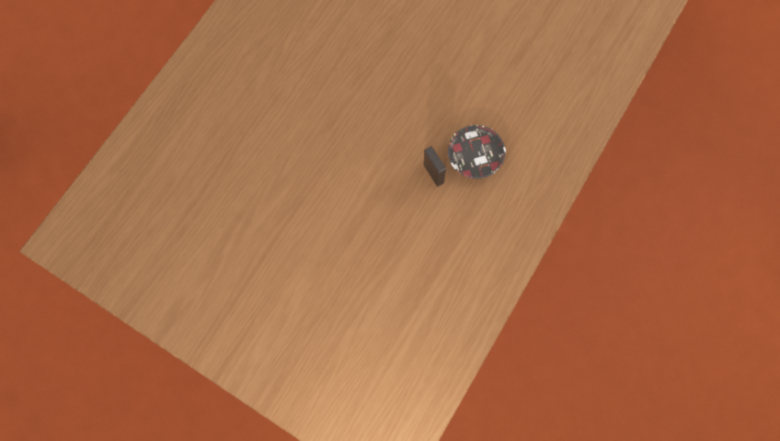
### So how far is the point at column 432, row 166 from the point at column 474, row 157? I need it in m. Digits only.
0.100

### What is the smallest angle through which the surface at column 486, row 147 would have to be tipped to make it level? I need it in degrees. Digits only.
0

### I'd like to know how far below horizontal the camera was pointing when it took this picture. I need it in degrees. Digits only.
74

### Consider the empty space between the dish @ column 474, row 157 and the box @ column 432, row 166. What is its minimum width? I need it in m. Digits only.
0.025

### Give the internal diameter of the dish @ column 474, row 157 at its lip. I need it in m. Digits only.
0.095

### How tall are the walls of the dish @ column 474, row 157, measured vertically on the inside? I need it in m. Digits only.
0.014

